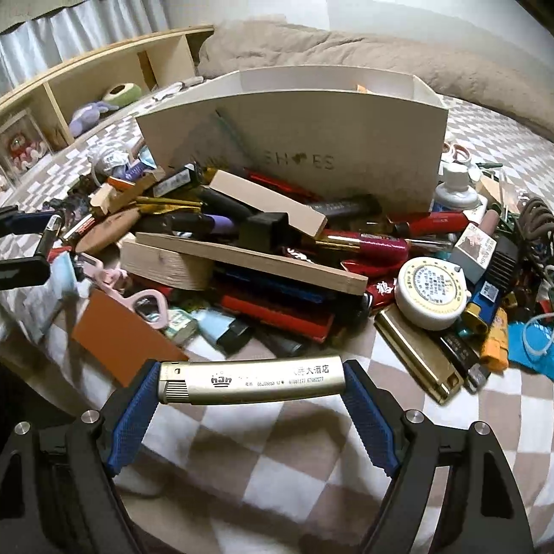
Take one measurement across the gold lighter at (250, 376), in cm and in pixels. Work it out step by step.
Physical size ≈ 1.8 cm
Opposite edges: (250, 360), (252, 403)
Size in the image = √((252 − 250)² + (403 − 360)²) = 43 px
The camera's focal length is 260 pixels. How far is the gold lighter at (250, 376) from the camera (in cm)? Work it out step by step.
Distance = focal length × physical size / size in the image = 260 × 1.8 / 43 = 10.9 cm
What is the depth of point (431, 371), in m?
0.121
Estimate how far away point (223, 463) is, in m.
0.127
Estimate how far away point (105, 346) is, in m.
0.162
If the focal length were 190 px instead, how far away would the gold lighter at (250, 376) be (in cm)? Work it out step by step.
Distance = focal length × physical size / size in the image = 190 × 1.8 / 43 = 8.0 cm
